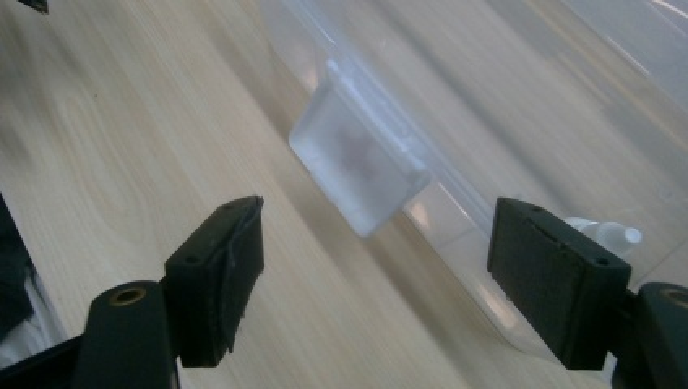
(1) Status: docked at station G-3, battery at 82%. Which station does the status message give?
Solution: The status message gives station G-3.
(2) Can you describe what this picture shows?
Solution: A robot gripper is positioned above a wood-grain surface, near a clear plastic container with a flap-like latch on its side and a small white item by its right end.
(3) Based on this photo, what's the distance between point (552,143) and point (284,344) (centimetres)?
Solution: Around 22.3 cm, point to point.
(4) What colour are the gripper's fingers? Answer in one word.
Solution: Black
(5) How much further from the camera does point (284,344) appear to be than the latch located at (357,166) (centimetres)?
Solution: Just about 3.9 cm.
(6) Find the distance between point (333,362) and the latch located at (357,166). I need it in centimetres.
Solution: Best guess: 12.0 cm.
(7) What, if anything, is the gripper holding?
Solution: Nothing that can be seen
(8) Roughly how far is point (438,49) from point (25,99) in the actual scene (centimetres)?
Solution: approx 30.4 cm
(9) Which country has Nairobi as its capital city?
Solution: Nairobi is the capital city of Kenya.
